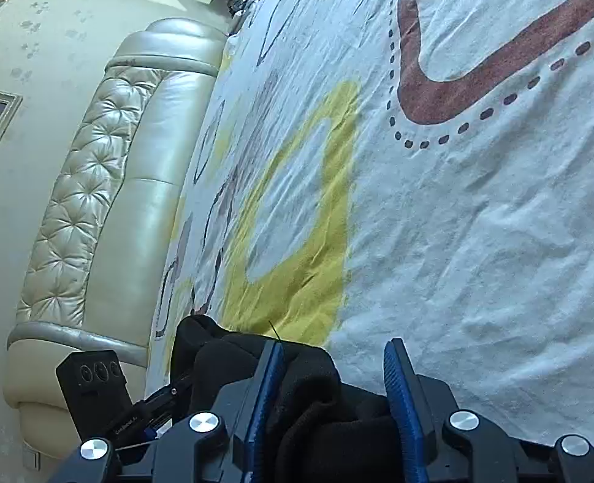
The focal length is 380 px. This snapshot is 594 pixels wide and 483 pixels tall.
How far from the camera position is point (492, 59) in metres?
0.123

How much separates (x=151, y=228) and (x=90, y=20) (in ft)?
5.188

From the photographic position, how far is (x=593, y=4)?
3.04 inches

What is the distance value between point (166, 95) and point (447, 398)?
1.696 m

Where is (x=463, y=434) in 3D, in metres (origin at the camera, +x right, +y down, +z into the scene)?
(0.034, 0.041, 0.066)

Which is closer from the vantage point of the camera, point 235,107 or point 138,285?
point 235,107

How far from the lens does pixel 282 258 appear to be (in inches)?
10.86

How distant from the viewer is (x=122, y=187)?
52.03 inches

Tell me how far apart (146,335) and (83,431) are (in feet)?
2.896

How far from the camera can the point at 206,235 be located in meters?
0.663

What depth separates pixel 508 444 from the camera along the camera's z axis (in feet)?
0.198

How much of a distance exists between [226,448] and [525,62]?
0.495 ft

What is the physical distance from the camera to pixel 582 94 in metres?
0.083

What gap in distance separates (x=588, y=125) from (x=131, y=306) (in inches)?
49.86

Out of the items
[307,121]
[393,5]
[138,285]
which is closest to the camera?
[393,5]

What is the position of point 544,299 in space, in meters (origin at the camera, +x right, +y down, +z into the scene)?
(0.067, 0.015, 0.086)

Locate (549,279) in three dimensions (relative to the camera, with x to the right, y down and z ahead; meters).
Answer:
(0.069, 0.010, 0.086)

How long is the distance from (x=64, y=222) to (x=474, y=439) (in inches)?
58.54

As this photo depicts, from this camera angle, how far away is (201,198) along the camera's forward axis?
844 millimetres

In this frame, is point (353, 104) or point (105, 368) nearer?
point (353, 104)

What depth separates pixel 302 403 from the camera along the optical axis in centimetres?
11.0

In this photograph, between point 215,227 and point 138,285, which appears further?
point 138,285

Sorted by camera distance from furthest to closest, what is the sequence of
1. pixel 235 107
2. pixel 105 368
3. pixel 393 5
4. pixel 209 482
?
1. pixel 235 107
2. pixel 105 368
3. pixel 393 5
4. pixel 209 482
